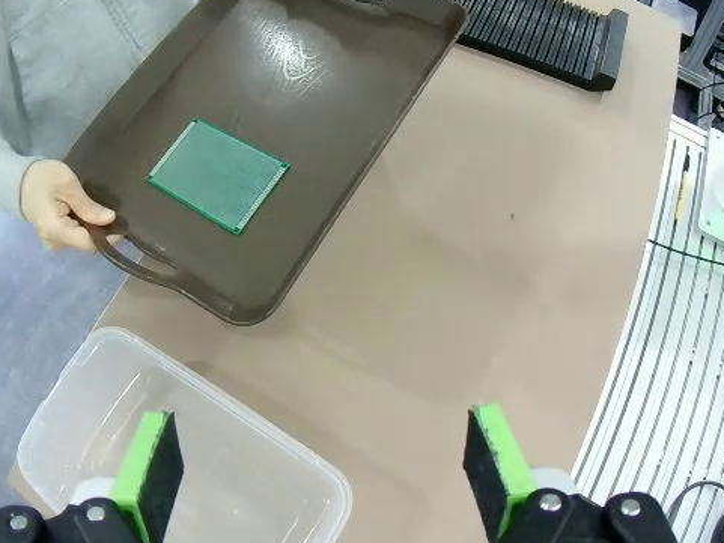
The segment joining the black slotted rack near <512, 14> and the spot at <219, 349> has a length of 688mm.
The camera depth at the black slotted rack near <512, 14> is 804mm.
The spot at <309, 512> and the spot at <351, 346> sit about 194mm from each other.
The 3D distance between the spot at <548, 423> and the spot at <312, 178> comes to 378mm.
The distance from the spot at <116, 5> to the spot at <334, 146> is 345mm.
The spot at <351, 346> sits 621mm from the camera.
The spot at <219, 349> sits 621mm from the camera.
Looking through the camera, the spot at <312, 178> is about 547mm away.
